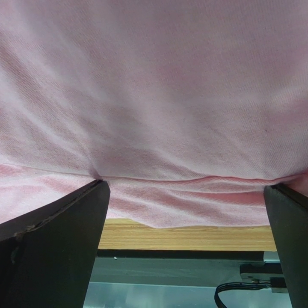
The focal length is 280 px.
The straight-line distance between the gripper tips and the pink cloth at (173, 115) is five centimetres.
